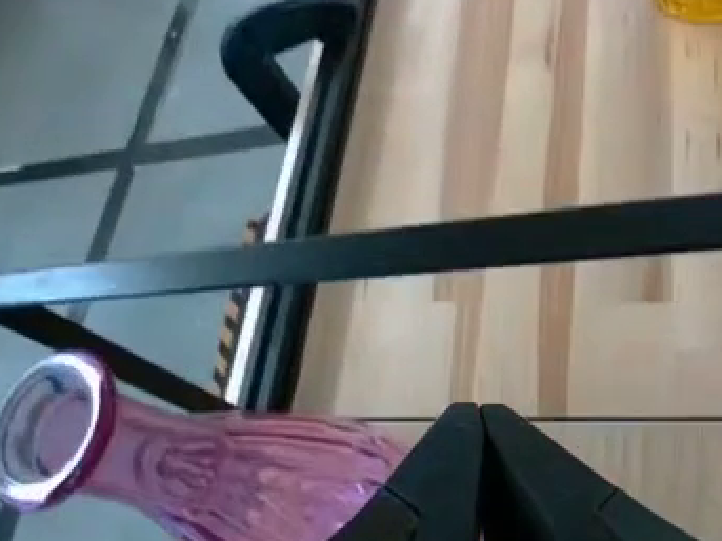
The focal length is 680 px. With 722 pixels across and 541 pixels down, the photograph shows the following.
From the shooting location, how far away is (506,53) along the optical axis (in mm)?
393

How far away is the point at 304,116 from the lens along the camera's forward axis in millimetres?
421

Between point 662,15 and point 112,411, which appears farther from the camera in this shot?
point 662,15

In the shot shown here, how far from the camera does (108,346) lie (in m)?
0.23

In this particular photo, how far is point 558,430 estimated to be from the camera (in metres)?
0.24

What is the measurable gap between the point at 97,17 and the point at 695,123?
2.58 m

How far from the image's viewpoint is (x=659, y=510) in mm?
210

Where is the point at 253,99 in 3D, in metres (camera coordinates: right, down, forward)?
(-0.073, -0.117, 0.490)

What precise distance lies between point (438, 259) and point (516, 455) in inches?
2.19

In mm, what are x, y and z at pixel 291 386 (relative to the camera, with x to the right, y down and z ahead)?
(-35, 60, 351)

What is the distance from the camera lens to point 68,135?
2.25m

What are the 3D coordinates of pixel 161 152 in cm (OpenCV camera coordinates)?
(-55.3, -32.6, 199.0)

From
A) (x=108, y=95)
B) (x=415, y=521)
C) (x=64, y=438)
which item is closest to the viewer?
(x=415, y=521)

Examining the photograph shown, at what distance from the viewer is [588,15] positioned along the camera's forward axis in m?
0.38

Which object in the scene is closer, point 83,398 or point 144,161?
point 83,398

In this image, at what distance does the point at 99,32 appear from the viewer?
2.47 meters

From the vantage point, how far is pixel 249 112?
189.3cm

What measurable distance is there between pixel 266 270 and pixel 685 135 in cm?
25.1

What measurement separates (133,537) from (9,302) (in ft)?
4.60

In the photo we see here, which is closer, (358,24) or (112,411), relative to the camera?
(112,411)

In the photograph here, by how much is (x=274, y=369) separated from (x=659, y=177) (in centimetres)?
21.0

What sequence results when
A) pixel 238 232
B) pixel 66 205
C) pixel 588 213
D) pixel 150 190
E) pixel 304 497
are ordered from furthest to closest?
1. pixel 66 205
2. pixel 150 190
3. pixel 238 232
4. pixel 304 497
5. pixel 588 213

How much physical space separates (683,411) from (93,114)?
2.27 m
